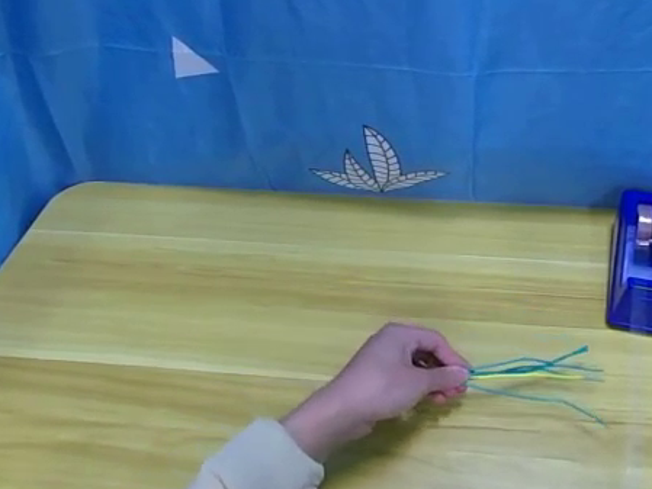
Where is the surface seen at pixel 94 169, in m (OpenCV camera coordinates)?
(-0.277, -0.103, 0.880)

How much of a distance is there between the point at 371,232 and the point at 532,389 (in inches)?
10.72

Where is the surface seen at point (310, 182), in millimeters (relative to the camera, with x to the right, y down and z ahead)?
(-17, -79, 811)

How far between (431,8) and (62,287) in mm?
495

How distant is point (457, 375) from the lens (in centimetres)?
60.5

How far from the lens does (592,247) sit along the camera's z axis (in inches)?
29.74

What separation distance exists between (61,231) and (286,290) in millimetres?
276

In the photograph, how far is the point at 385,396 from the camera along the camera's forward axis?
21.54 inches

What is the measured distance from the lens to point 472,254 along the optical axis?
0.769 m

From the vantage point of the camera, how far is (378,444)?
62.2 centimetres

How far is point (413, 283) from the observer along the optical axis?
748mm

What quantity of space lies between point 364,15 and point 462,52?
9.7 centimetres

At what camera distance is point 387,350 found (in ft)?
1.902

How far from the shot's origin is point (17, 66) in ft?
2.488

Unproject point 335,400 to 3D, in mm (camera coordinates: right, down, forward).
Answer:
(9, 121, 533)

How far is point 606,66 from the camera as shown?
2.003ft

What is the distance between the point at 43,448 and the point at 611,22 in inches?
24.78
